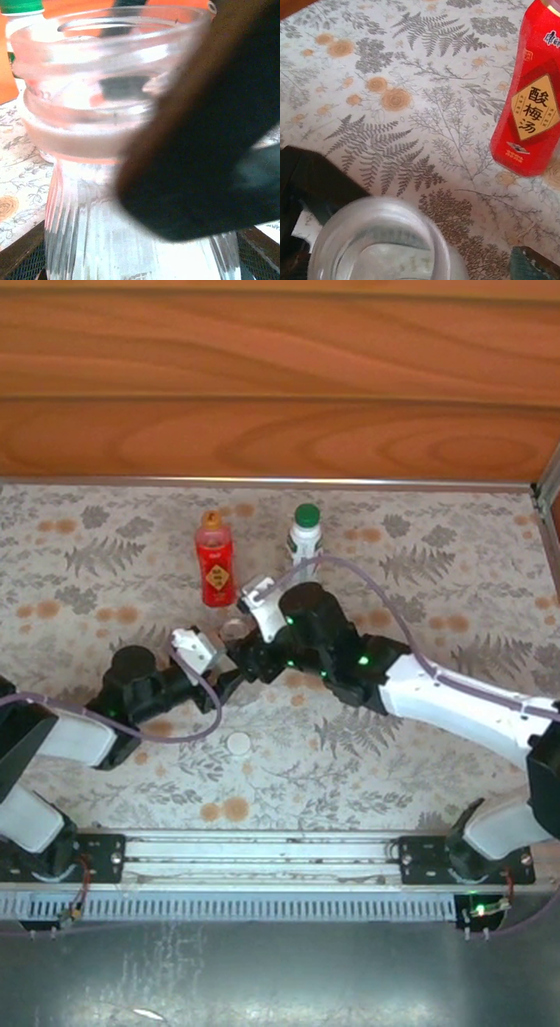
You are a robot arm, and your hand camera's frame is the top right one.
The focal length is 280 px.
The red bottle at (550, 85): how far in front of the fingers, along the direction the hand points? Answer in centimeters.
13.0 centimeters
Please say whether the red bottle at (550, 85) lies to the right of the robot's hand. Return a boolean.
True
